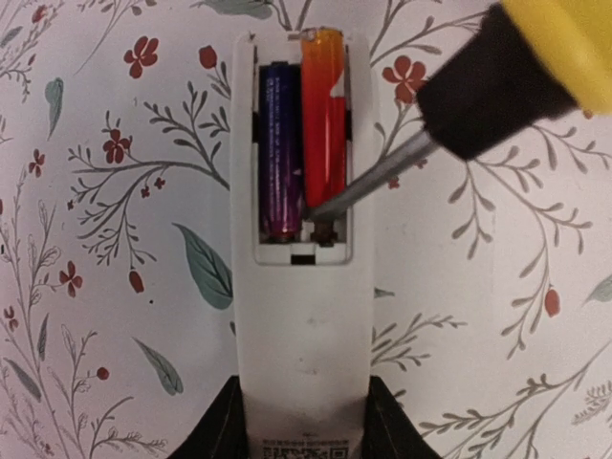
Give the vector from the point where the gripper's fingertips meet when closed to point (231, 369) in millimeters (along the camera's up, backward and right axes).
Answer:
(2, -10, -25)

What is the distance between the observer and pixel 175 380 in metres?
0.107

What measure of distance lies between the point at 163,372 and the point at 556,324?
146mm

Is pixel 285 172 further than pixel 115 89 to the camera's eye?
No

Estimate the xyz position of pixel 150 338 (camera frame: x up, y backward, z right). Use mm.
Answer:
(-41, -107, -56)

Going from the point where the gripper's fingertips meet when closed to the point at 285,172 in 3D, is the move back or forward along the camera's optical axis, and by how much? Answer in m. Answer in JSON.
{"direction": "back", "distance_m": 0.017}

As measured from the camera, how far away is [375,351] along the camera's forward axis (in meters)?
0.097

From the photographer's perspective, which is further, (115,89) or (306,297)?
(115,89)

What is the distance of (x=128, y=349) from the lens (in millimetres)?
108

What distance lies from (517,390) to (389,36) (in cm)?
13.3

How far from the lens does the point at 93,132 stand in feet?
0.346

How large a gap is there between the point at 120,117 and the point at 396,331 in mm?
122

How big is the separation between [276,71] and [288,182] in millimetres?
28

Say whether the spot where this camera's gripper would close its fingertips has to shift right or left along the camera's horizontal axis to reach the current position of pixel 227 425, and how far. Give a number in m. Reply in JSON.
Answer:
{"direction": "left", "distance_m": 0.019}

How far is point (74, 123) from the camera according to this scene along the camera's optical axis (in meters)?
0.107

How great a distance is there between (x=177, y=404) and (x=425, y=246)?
4.23 inches

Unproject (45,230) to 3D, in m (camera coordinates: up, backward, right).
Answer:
(-0.002, -0.111, -0.112)

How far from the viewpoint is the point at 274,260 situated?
0.258 feet

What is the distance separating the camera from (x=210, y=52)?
9.9cm

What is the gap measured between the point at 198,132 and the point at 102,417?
13.3 cm

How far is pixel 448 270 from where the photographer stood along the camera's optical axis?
94 millimetres

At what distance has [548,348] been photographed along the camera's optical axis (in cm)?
9.0

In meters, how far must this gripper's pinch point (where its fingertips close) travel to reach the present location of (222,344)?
0.032

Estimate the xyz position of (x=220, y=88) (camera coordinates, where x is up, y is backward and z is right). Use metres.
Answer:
(0.045, -0.099, -0.027)
